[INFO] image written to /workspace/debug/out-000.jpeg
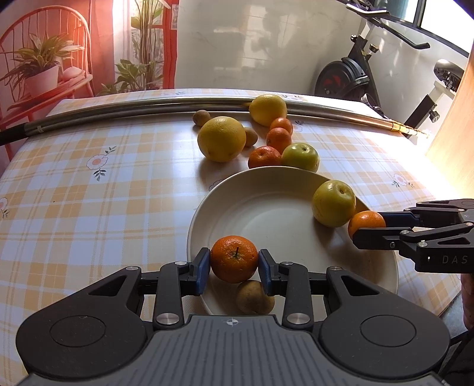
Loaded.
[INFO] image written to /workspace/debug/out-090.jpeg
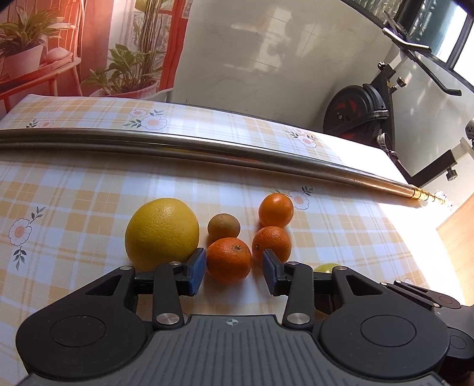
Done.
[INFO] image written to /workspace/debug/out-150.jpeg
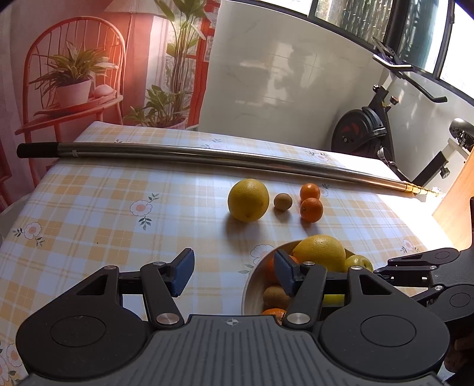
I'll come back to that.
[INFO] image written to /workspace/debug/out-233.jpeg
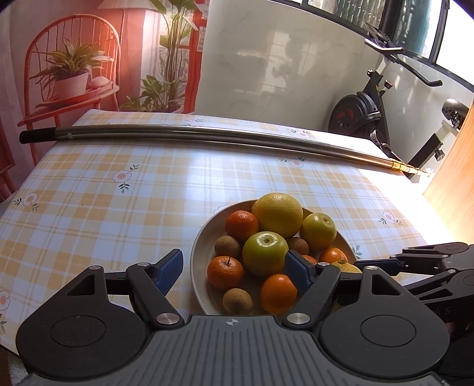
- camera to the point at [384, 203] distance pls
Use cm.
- 38.8 cm
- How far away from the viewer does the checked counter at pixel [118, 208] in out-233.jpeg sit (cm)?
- 27.0 cm
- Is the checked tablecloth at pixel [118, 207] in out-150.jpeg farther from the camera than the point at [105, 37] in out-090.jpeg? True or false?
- false
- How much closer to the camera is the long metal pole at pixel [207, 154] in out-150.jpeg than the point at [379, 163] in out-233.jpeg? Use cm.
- 11.6 cm
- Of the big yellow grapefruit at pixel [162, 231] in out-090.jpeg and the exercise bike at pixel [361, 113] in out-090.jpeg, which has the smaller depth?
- the big yellow grapefruit
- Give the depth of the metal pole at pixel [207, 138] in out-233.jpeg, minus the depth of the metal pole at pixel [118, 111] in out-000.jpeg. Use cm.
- 9.9 cm
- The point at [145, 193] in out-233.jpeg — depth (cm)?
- 29.9 cm
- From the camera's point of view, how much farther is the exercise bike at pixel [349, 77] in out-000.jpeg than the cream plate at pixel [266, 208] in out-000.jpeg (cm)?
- 80.0 cm
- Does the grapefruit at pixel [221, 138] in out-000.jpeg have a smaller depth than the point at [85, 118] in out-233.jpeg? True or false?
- true
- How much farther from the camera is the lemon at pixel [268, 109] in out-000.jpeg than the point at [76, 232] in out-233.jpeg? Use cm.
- 9.9 cm
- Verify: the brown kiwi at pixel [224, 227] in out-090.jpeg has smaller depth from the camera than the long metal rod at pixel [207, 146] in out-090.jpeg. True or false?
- true
